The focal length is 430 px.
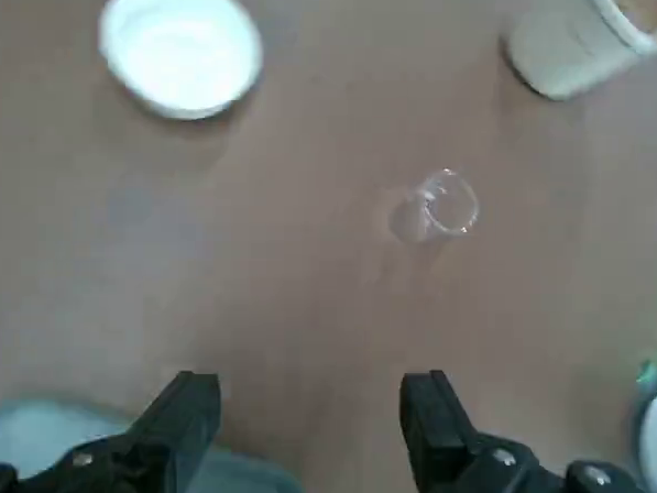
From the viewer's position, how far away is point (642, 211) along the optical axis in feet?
1.893

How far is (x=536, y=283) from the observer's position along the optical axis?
0.492 metres

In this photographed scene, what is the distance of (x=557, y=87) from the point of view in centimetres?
51.9

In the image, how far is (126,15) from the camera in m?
0.354

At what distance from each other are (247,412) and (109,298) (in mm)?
146

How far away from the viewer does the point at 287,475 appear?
0.358 meters

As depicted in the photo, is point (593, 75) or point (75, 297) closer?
point (75, 297)

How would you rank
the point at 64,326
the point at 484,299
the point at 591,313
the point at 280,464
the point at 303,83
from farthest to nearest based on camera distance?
the point at 591,313 > the point at 484,299 > the point at 303,83 > the point at 280,464 > the point at 64,326

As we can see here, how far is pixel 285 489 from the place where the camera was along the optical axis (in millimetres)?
354

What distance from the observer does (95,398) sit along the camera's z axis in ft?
1.074

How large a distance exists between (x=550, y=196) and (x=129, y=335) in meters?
0.491

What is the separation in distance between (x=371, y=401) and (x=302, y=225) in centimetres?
17.9

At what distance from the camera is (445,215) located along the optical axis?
1.522 ft

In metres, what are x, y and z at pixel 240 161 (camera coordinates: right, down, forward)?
(-0.082, -0.079, 0.398)

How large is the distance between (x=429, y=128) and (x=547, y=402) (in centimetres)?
33.6

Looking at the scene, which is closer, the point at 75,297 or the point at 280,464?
the point at 75,297

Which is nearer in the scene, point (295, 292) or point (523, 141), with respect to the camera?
point (295, 292)

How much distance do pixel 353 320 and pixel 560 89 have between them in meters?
0.396

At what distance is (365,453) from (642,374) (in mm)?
389

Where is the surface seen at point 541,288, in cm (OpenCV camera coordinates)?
(25.2, 5.0, 49.3)

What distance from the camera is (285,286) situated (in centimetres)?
39.2

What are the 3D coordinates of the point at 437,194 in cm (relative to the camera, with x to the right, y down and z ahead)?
(12.0, -5.8, 46.5)

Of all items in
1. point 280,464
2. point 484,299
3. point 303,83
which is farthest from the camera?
point 484,299
